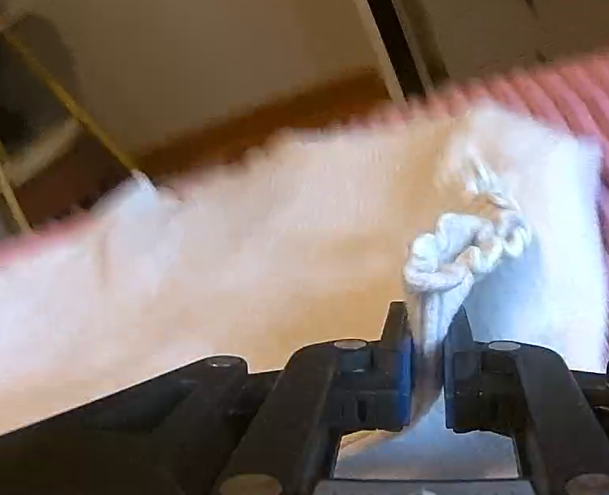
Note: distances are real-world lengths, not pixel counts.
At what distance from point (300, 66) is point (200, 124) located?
398 millimetres

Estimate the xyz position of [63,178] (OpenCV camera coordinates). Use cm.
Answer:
(-79.2, -20.1, 177.9)

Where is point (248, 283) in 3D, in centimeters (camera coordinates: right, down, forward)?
(-2.5, 1.6, 26.2)

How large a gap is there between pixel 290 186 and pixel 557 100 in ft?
0.47

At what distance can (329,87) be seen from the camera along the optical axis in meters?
1.71

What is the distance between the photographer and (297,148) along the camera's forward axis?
1.052 feet

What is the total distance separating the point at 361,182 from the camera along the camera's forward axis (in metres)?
0.27

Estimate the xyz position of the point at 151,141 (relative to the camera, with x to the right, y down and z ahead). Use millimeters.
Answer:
(-528, -345, 1923)

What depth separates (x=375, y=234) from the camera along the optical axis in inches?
9.54

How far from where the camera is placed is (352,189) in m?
0.27

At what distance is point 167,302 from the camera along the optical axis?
0.28 metres

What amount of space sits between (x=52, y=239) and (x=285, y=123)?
1425 mm

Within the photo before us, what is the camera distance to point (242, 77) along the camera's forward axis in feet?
5.70

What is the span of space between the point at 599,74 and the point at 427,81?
3.767 ft

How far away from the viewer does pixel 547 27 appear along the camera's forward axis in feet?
3.43

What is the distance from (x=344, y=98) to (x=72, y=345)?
4.886ft

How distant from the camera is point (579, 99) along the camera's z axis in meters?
0.26
